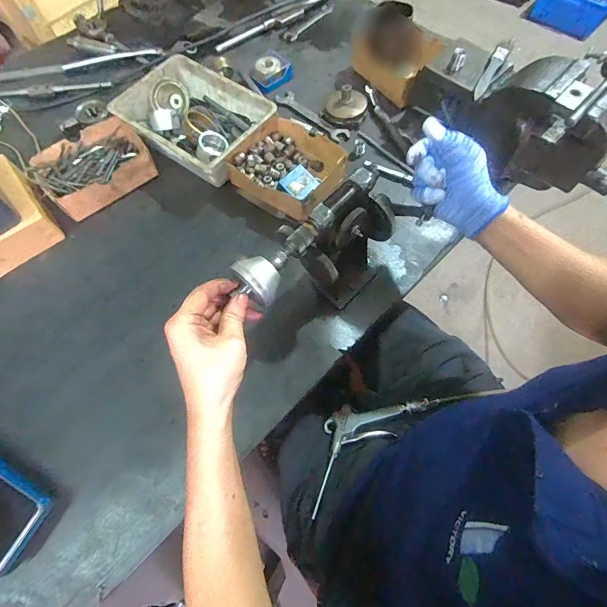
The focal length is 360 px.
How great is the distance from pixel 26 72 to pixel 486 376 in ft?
3.592

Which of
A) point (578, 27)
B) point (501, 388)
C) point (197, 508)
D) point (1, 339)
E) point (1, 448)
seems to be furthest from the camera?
point (578, 27)

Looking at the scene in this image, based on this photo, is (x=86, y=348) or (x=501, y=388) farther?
(x=501, y=388)

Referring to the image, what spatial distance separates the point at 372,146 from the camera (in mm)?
648

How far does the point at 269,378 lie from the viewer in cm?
48.3

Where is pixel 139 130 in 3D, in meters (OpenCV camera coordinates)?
(-0.274, -0.290, 0.607)

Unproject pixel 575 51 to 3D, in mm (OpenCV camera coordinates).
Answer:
(1405, -1302, 1880)

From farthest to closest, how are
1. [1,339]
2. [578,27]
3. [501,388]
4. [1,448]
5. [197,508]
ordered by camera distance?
1. [578,27]
2. [501,388]
3. [1,339]
4. [1,448]
5. [197,508]

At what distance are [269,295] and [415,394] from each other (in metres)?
0.359

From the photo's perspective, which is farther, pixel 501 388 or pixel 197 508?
pixel 501 388

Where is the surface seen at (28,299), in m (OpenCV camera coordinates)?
(-0.422, -0.006, 0.558)

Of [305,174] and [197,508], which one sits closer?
[197,508]

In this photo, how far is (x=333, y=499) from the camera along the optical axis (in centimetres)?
50.6

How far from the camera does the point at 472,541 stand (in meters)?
0.212

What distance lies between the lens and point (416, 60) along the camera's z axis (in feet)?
2.314

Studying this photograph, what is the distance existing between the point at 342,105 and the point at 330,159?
0.143 m

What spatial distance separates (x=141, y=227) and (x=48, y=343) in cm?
22.2

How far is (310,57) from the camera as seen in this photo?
0.764m

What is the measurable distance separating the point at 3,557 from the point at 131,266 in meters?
0.378

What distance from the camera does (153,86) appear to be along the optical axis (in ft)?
2.141

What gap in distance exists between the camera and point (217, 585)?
27.1cm

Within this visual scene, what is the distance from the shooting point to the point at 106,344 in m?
0.508

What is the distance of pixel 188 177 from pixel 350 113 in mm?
312
